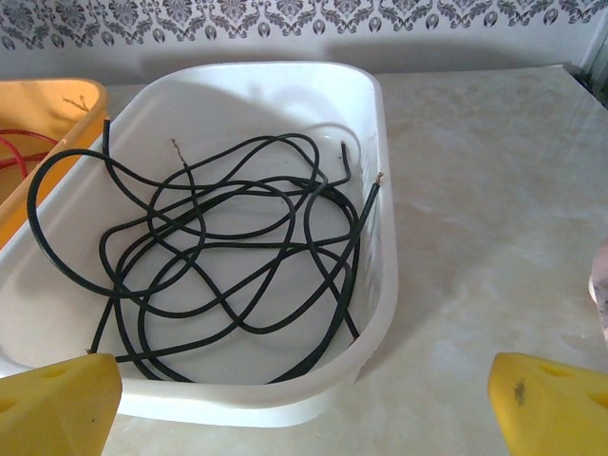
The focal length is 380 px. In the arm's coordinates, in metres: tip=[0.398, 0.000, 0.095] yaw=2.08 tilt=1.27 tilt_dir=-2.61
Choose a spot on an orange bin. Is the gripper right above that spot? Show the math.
Orange bin: pixel (38, 100)
Spot straight below the gripper: (311, 406)
Offset right in the image ≈ -0.206 m
Offset up in the image ≈ 0.233 m
Image right, in the arm's axes = (cos(yaw), sin(yaw)) = (cos(2.08), sin(2.08)) = (-0.487, 0.873)
Image up, in the arm's axes = (-sin(yaw), cos(yaw)) = (-0.873, -0.487)
Move = offset right · image right + offset up · image up = -0.206 · (-0.487, 0.873) + 0.233 · (-0.873, -0.487) = (-0.103, -0.293) m
New position = tip + move = (0.398, 0.000) + (-0.103, -0.293) = (0.295, -0.293) m
Length of the move = √((-0.103)² + (-0.293)²) = 0.311 m
Lined up (within 0.02 m)? 0.311 ≥ 0.02, so no
